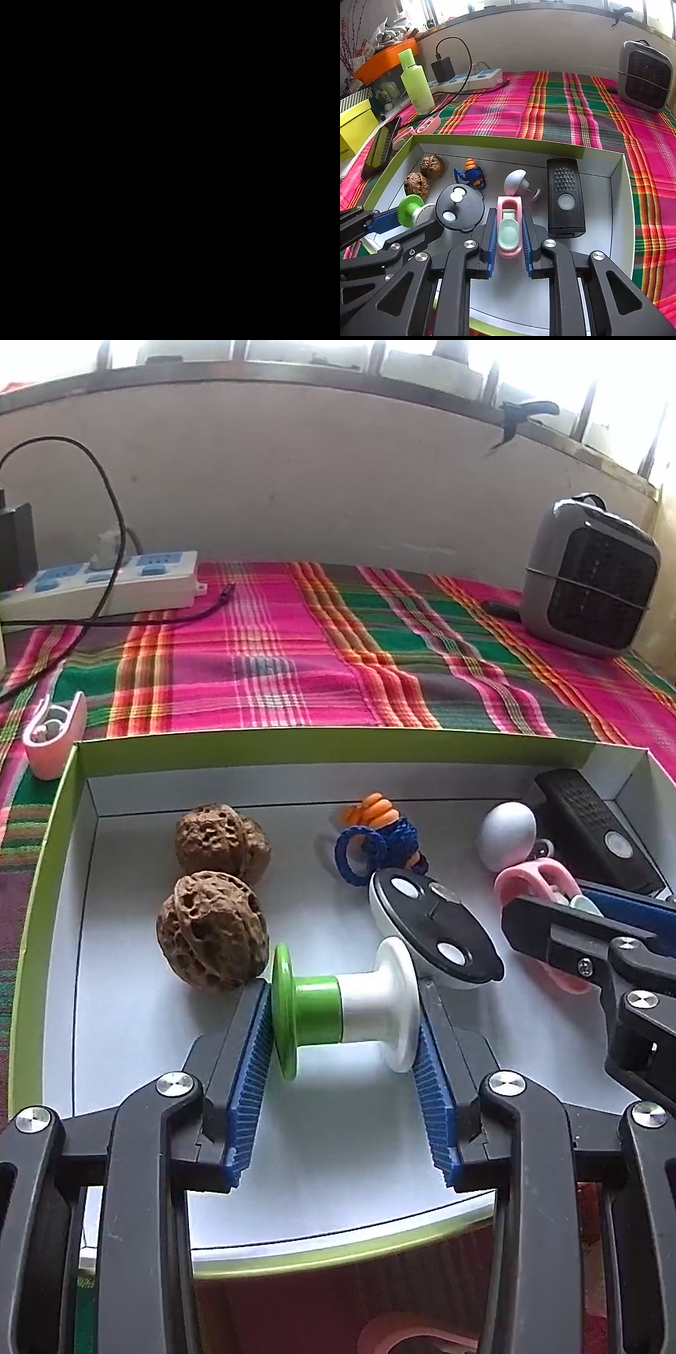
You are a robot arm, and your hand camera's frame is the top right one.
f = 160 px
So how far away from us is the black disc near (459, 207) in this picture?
~12.4cm
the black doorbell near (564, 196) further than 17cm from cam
Nope
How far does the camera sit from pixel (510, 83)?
~32.9cm
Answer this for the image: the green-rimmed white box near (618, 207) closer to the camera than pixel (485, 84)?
Yep
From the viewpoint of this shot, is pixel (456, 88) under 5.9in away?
Nope
